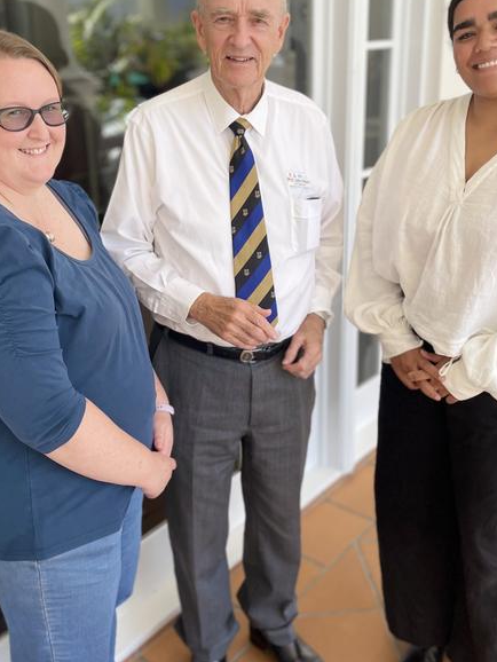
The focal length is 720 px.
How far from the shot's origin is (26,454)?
1.21m

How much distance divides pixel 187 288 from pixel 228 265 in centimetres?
11

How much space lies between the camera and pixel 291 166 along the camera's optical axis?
68.5 inches

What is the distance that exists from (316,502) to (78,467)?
182cm

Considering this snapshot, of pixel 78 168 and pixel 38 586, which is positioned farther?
pixel 78 168

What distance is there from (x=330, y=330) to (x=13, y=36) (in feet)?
5.96

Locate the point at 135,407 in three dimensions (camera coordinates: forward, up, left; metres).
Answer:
(1.35, -0.14, 0.21)

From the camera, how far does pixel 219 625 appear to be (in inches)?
79.1

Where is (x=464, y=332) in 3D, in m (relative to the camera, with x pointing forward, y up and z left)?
(1.58, 0.00, -0.47)

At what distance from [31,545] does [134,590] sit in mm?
1172

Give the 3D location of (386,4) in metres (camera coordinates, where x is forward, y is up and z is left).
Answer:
(2.67, 1.23, -0.52)

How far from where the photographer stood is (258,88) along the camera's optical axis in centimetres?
167

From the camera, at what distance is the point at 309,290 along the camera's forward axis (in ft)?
6.06

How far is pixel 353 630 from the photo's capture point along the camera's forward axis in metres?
2.29

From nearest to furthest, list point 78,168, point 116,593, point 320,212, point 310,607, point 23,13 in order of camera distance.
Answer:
point 116,593
point 320,212
point 310,607
point 78,168
point 23,13

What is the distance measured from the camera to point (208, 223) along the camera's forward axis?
65.3 inches

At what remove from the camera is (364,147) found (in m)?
2.84

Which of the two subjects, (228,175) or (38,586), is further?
(228,175)

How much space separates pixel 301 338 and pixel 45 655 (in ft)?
2.95

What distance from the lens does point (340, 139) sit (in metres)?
2.56

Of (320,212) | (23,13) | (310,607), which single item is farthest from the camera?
(23,13)

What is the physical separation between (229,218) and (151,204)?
0.61ft
